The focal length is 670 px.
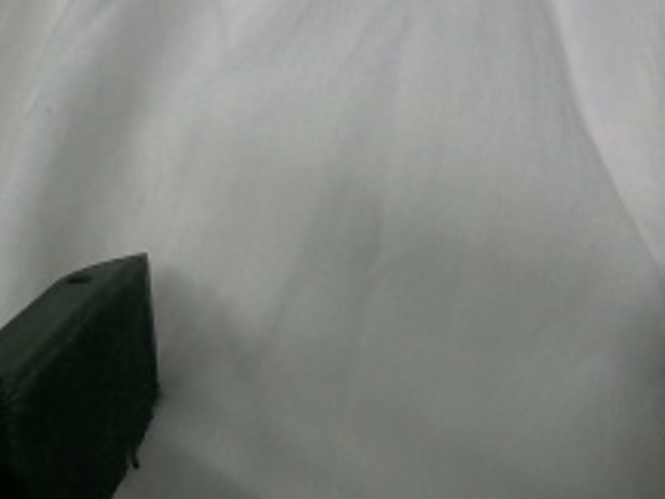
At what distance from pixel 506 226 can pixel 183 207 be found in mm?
73

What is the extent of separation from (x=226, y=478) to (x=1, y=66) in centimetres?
11.8

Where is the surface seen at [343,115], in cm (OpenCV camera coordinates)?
(0.3, -3.1, 15.6)

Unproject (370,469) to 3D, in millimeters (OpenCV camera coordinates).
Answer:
(8, 43, 130)

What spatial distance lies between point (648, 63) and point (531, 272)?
0.207 ft

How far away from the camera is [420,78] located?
0.16 meters

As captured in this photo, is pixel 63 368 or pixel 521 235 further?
pixel 521 235

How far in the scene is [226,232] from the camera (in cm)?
15.1

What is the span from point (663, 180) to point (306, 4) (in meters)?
0.09

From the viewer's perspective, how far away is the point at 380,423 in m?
0.13

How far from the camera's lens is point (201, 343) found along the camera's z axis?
138mm

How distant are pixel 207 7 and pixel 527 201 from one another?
0.09 meters

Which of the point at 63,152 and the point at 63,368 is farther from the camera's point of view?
the point at 63,152

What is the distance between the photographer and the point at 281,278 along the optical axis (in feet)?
0.48

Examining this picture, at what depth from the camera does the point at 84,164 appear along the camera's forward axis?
15.7 centimetres

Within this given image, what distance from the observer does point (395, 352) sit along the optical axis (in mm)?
138

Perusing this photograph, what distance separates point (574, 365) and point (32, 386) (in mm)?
104

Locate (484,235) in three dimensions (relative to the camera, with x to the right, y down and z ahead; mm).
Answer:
(33, -3, 145)

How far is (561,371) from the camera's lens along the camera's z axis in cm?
13.5

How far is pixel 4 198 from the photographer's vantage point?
0.16 m
